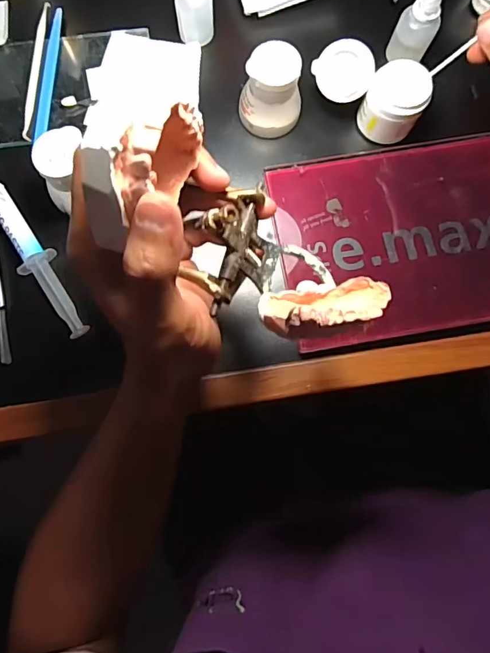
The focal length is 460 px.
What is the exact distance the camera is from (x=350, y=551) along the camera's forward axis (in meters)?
0.39

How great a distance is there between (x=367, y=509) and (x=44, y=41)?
531 millimetres

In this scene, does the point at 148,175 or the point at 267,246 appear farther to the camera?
the point at 267,246

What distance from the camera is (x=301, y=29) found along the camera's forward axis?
0.39 metres

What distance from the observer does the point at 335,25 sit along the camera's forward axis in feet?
1.27

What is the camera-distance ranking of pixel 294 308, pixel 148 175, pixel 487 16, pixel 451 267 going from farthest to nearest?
pixel 451 267 > pixel 487 16 > pixel 294 308 > pixel 148 175

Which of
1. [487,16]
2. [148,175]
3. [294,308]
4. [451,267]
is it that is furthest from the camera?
[451,267]

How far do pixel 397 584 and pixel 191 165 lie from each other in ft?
0.96

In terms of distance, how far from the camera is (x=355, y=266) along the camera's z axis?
0.35 meters

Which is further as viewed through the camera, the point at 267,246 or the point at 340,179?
the point at 340,179

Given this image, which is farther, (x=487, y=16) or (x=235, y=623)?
(x=235, y=623)

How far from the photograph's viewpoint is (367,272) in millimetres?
353

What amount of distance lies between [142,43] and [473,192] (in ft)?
1.00

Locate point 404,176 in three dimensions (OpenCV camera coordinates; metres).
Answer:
(0.126, -0.125, 0.362)

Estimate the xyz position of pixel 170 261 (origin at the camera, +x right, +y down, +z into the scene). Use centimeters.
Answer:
(-2.9, -2.7, 17.2)

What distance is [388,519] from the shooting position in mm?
449

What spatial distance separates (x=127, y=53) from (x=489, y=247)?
0.34 metres

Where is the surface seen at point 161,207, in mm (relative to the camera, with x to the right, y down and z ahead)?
(-31, -46, 164)

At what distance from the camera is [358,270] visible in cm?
35.3

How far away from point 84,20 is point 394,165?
0.38 metres

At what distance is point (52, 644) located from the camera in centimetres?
31.8

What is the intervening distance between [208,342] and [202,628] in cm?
19.7

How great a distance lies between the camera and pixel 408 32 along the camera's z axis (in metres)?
0.35
